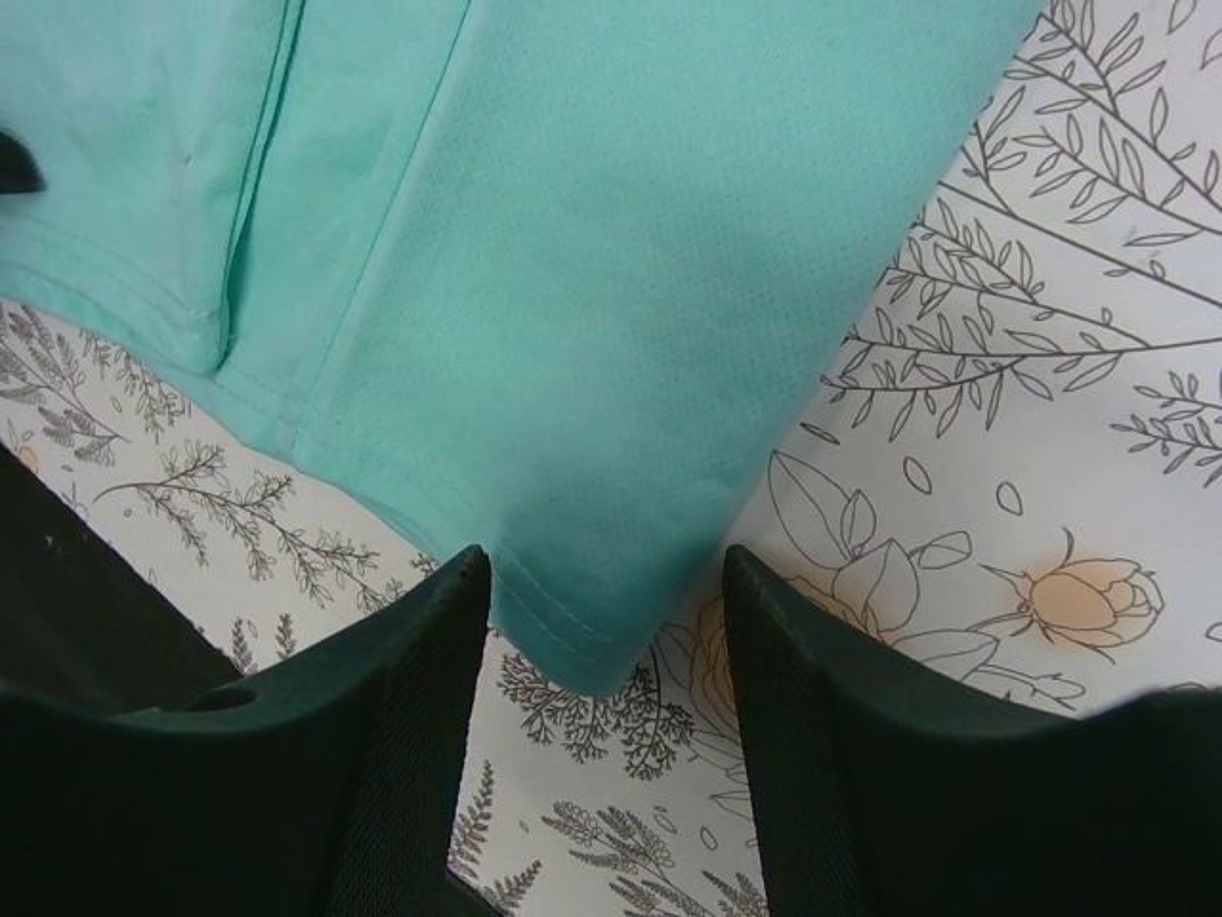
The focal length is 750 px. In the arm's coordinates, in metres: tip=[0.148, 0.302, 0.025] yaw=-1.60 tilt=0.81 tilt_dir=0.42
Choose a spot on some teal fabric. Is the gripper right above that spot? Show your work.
Teal fabric: at (562, 249)
Spot straight below the gripper: (617, 555)
Error right in the picture: about -0.012 m
Error up in the picture: about 0.062 m
Picture right, in the arm's axes = (cos(yaw), sin(yaw)) = (cos(-1.60), sin(-1.60)) = (-0.029, -1.000)
Picture up, in the arm's axes = (-sin(yaw), cos(yaw)) = (1.000, -0.029)
Move = error right * picture right + error up * picture up = -0.012 * (-0.029, -1.000) + 0.062 * (1.000, -0.029) = (0.062, 0.010) m
Target = tip + move = (0.148, 0.302) + (0.062, 0.010) = (0.210, 0.312) m
Length of the move = sqrt(0.062^2 + 0.010^2) = 0.063 m
Lined up (within 0.02 m)? 0.063 >= 0.02, so no
